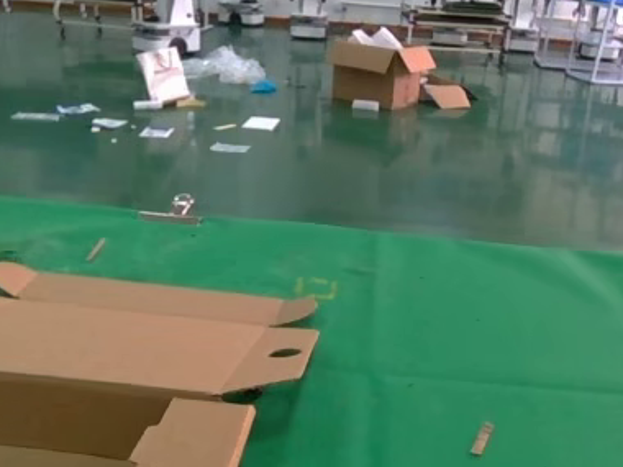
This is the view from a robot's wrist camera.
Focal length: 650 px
Q: Is the surface at <413, 222> further away from the camera than the surface at <528, 412>?
[A] No [B] Yes
A: B
Q: Tell me if the surface at <33, 5> is nearer to the camera than 50 ft.
[A] No [B] Yes
A: B
Q: For this image, is the camera closer to the surface at <320, 174> or not, when compared with the surface at <86, 87>?
[A] No [B] Yes
A: B
Q: Work out how far the surface at <359, 376> is from the surface at <86, 87>.
[A] 13.2 ft [B] 9.0 ft
A: A
Q: Is the separation between the surface at <497, 436> and the camera under 0.7 ft?
[A] No [B] Yes
A: A
Q: What distance separates the surface at <359, 376> from the camera?
[A] 3.5 ft [B] 5.0 ft [C] 1.7 ft [D] 2.4 ft
A: C
